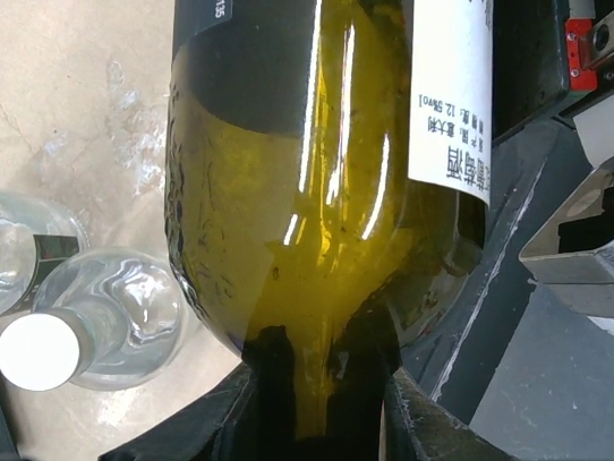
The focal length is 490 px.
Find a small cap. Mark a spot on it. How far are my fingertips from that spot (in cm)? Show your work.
Where the fingertips would meet: at (324, 356), depth ~ 14.8 cm
Small cap: at (37, 344), depth ~ 20.0 cm
Forward = object depth - fingertip depth = 20.0 - 14.8 = 5.2 cm
Right of the fingertips ~ -12.2 cm
Down from the fingertips ~ 0.4 cm
Distance = sqrt(forward**2 + right**2 + down**2) = sqrt(5.2**2 + (-12.2)**2 + 0.4**2) = 13.3 cm
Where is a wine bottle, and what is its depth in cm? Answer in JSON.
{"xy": [327, 163], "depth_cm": 8.8}
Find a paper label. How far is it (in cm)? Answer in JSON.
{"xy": [451, 78], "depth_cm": 9.4}
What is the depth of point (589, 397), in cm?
51.7
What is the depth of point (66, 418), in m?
0.42
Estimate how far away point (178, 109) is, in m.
0.10
